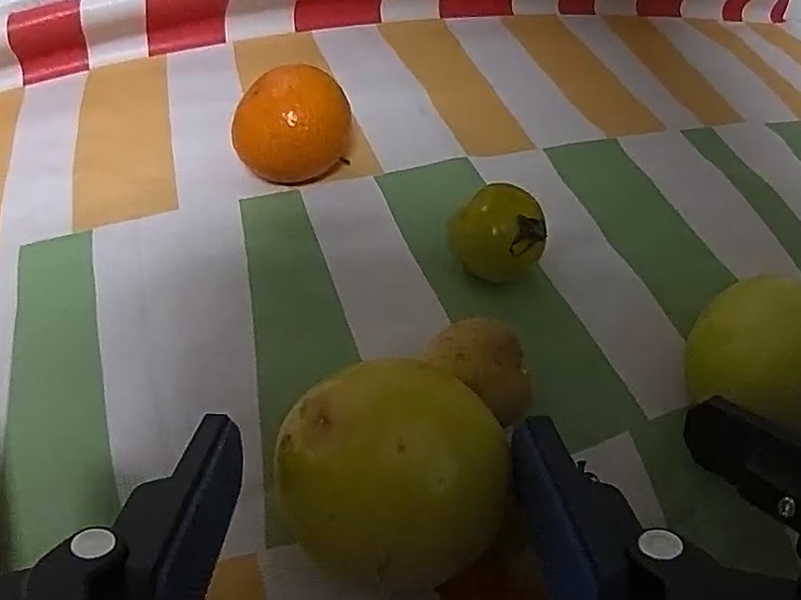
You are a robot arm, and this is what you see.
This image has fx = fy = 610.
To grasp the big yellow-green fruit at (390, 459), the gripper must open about 43 millimetres.
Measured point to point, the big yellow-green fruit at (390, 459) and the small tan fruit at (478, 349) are 49 millimetres apart.
